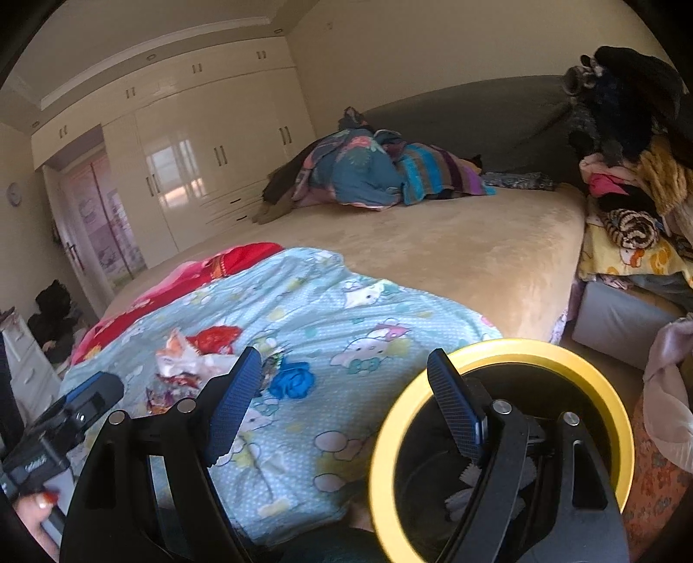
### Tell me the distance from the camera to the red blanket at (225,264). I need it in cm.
80.4

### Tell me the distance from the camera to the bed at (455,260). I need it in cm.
55.6

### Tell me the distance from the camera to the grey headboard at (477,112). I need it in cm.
115.9

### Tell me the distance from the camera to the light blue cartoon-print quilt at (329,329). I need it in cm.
41.0

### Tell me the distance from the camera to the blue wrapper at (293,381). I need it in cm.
31.9

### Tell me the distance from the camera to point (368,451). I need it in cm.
24.6

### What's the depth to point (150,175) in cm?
202.4

